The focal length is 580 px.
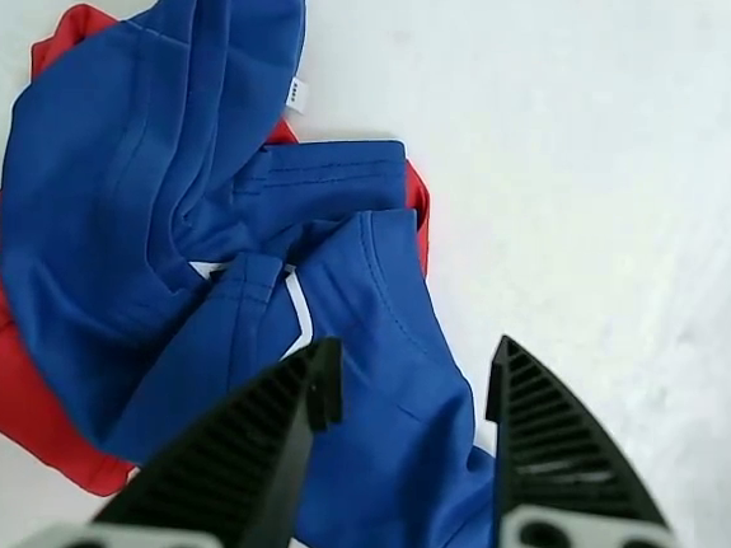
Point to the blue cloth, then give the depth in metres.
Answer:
(154,224), 0.187 metres

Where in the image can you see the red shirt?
(13, 365)

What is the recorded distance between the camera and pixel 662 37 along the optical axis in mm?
234

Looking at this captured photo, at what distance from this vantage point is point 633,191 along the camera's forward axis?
0.237 meters

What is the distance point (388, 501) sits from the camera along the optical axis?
0.222 meters

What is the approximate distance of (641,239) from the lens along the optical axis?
23.8 cm

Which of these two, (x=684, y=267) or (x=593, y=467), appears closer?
(x=593, y=467)

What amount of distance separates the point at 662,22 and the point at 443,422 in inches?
7.18

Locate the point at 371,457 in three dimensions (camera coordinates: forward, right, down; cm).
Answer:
(22.4, 0.2, 7.1)

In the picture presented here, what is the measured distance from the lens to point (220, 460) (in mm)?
93

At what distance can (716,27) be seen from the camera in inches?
9.16

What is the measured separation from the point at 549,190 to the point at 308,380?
162 millimetres

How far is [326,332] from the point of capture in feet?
0.724

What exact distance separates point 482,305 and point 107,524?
0.608 ft

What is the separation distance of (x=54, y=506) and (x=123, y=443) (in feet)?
0.373

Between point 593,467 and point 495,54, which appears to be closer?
point 593,467

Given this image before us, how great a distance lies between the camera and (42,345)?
0.196 meters

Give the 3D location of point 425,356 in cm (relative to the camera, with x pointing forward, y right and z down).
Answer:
(22.4, 2.3, 3.2)
